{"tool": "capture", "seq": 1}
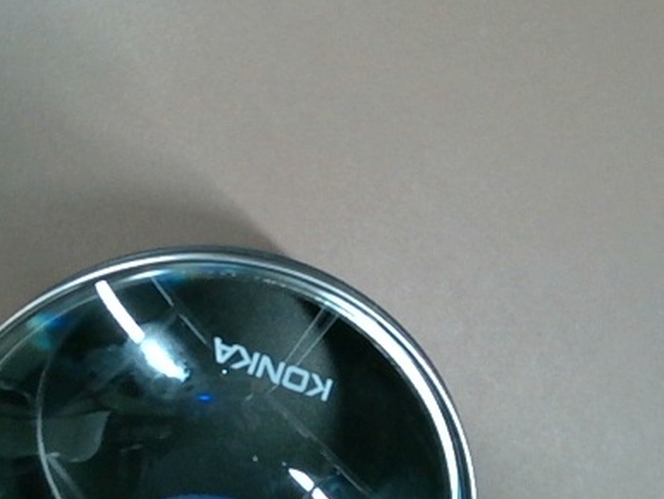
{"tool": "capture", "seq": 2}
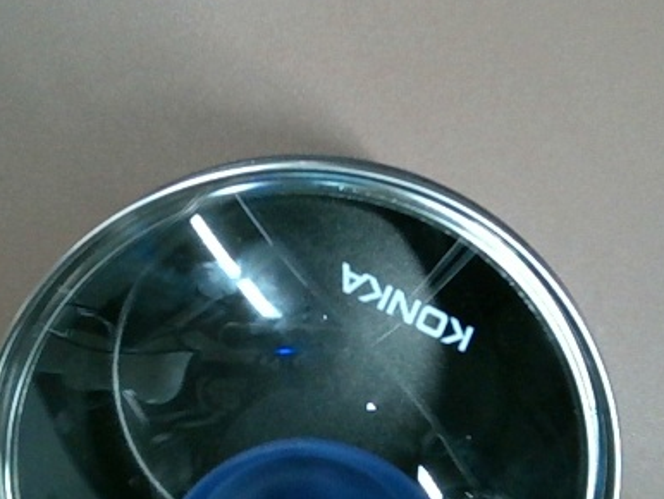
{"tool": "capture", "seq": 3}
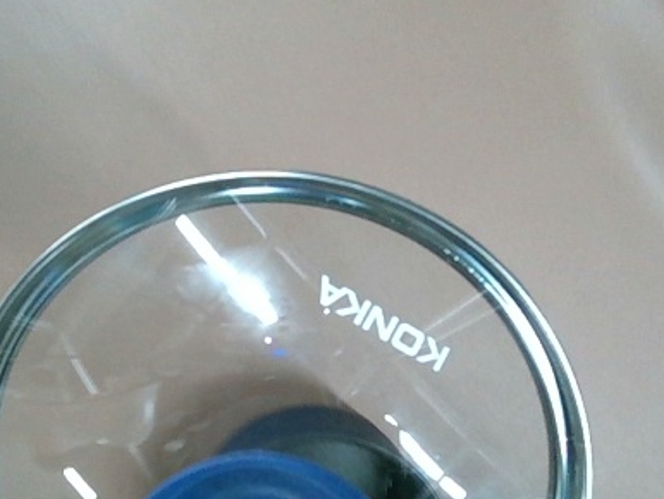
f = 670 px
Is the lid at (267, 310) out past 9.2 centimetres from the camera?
Yep
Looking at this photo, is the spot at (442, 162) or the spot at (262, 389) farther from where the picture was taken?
The spot at (442, 162)
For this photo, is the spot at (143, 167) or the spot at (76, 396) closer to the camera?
The spot at (76, 396)
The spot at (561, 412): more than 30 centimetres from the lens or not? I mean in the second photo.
Nope
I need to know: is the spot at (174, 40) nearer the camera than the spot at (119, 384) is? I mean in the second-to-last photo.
Nope
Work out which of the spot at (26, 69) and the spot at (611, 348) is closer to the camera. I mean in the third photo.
The spot at (26, 69)
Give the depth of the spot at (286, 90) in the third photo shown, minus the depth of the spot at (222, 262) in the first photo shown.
26.0 centimetres
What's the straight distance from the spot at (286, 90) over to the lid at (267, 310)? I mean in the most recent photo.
27.4 centimetres
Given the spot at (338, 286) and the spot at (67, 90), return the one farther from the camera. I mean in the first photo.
The spot at (67, 90)
